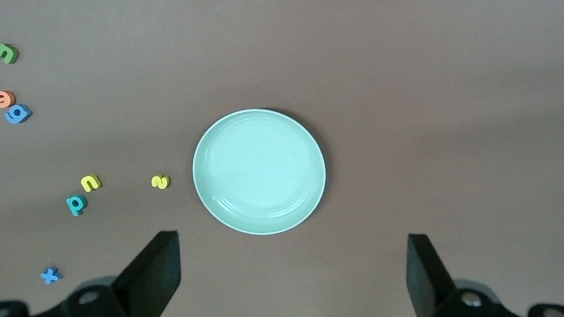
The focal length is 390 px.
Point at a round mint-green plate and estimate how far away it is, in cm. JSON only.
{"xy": [258, 164], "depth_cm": 59.1}
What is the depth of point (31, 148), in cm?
60.6
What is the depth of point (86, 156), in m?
0.605
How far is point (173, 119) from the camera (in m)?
0.587
